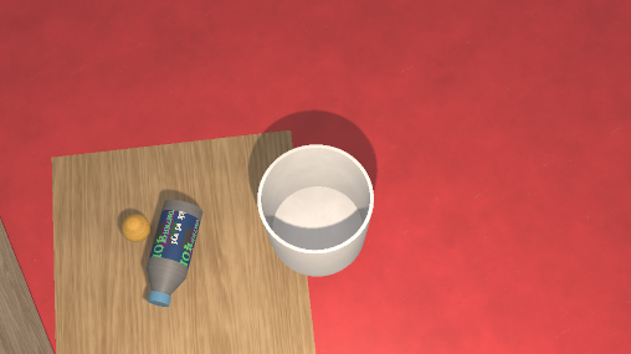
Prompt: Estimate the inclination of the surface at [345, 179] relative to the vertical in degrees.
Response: 3 deg.

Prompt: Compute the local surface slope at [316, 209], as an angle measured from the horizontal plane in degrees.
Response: 0 deg.

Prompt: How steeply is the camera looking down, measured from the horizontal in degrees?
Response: 68 deg.

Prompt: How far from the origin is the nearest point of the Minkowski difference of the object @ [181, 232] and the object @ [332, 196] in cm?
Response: 9 centimetres.

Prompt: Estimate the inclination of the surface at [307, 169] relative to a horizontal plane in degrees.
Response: 87 deg.

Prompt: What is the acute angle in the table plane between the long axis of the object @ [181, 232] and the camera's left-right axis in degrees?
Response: 78 deg.

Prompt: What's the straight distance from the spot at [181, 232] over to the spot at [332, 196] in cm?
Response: 22 centimetres.

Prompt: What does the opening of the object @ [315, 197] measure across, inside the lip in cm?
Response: 14 centimetres.

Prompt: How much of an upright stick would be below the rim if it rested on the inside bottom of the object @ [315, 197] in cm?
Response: 12 centimetres.

